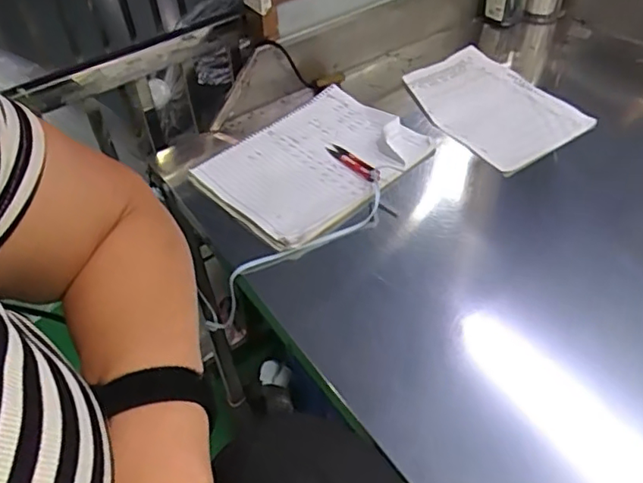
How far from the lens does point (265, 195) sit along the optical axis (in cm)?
76.4

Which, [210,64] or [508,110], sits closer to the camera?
[508,110]

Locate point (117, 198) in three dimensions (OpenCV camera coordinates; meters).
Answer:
(-0.122, -0.026, 0.348)

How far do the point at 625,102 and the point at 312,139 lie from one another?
0.61m

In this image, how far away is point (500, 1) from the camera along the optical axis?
98.6cm

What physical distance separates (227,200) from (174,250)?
407mm

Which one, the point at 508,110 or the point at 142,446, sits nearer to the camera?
the point at 142,446

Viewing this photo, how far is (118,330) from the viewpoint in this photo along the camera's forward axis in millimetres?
314

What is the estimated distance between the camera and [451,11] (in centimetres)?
99.8

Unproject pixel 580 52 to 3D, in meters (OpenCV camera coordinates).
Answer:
(0.454, -0.332, 1.023)

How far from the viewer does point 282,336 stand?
2.113 ft

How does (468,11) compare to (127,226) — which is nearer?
(127,226)

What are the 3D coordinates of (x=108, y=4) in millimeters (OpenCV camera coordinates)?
(-545, -607, 1494)

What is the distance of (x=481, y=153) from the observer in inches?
31.61

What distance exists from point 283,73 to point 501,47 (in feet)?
1.33

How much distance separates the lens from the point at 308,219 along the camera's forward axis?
0.73 m

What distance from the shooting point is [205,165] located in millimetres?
795

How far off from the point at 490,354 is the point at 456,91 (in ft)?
4.03

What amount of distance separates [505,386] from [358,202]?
54.62 inches

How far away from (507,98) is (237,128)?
41.3cm

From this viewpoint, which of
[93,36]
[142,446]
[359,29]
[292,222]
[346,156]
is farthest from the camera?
[93,36]

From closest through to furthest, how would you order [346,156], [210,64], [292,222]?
[292,222] → [346,156] → [210,64]

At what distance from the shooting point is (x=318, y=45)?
88.5 centimetres
